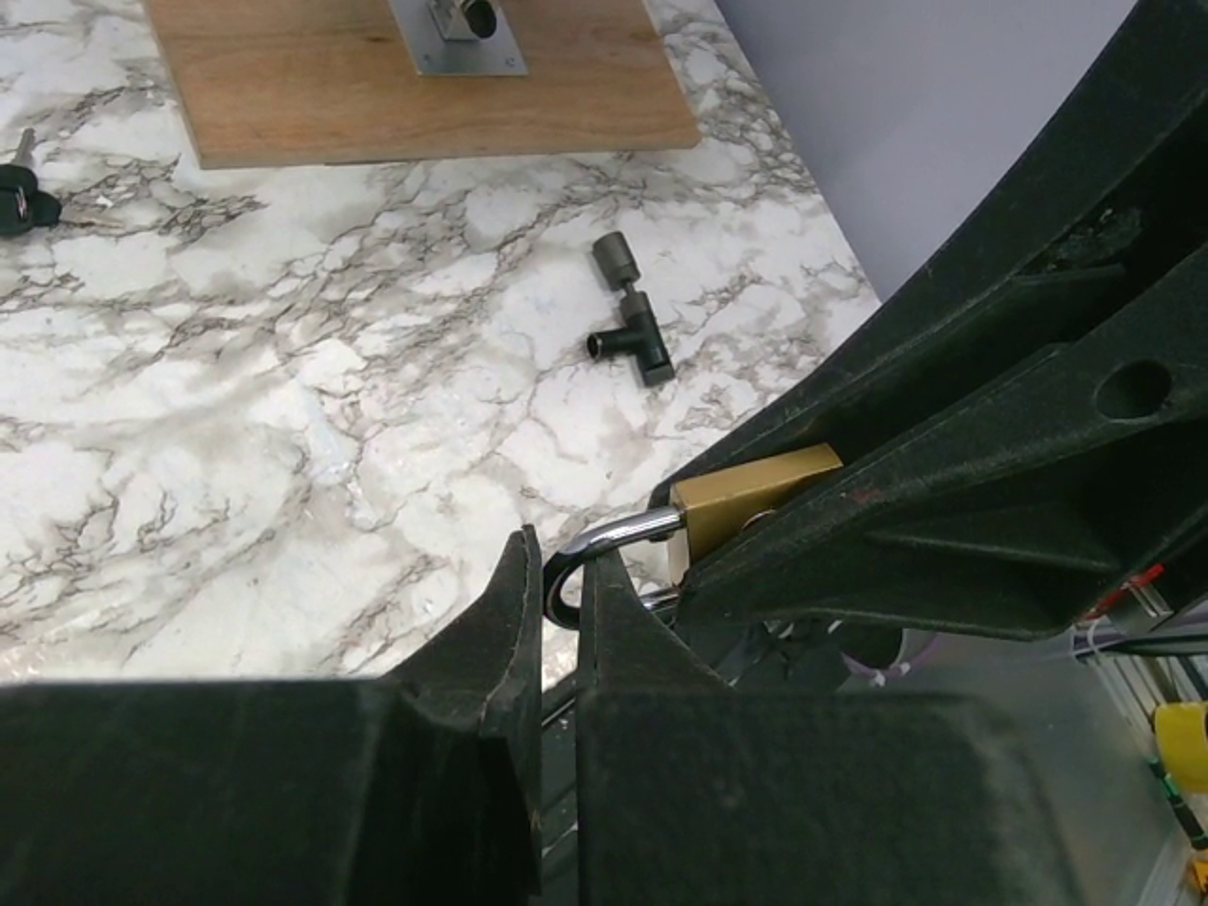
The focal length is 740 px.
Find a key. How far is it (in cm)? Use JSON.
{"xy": [27, 208], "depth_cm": 40.7}
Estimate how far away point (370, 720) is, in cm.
3.3
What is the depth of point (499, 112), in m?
0.59
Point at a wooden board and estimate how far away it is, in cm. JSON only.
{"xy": [284, 80], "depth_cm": 51.0}
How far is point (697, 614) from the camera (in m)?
0.14
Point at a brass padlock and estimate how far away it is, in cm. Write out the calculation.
Pixel: (714, 504)
Opposite edges: (670, 493), (703, 555)
Span in pixels = sqrt((703 - 670)**2 + (555 - 493)**2) = 70 px
Real span ~ 1.3 cm
Distance = focal length * real span / span in pixels = 740 * 1.3 / 70 = 13.7 cm
